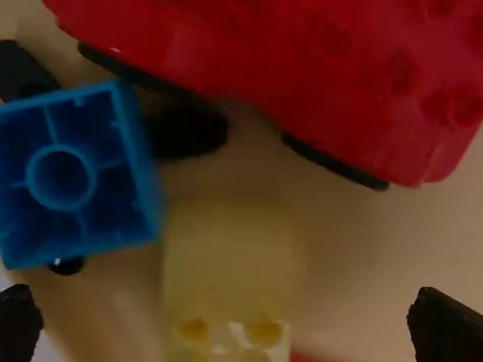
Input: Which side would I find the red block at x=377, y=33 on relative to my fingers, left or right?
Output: Should be right.
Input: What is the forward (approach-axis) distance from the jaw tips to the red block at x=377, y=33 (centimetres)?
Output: Close to 1.0 centimetres.
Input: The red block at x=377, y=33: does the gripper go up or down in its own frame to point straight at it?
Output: It's up.
